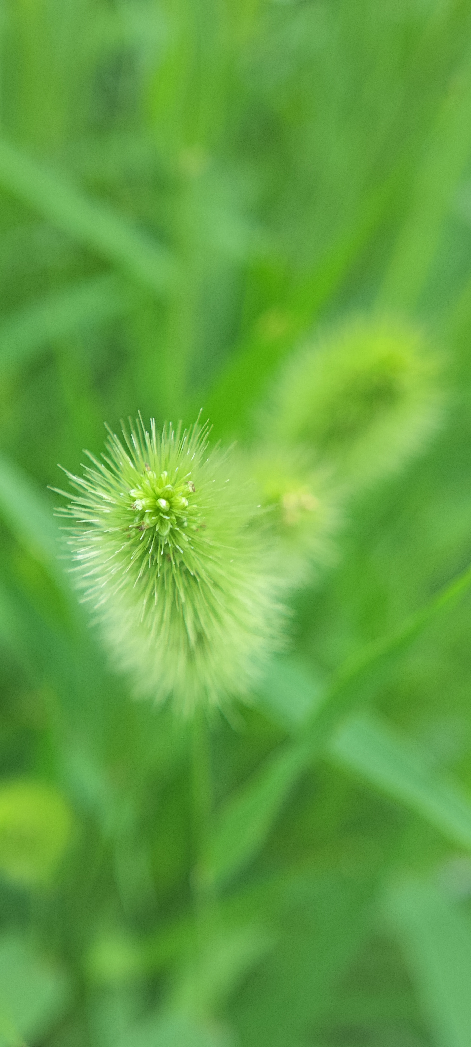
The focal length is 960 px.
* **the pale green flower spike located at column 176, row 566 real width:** 1.4 cm.
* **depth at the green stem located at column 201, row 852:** 11.3 cm.
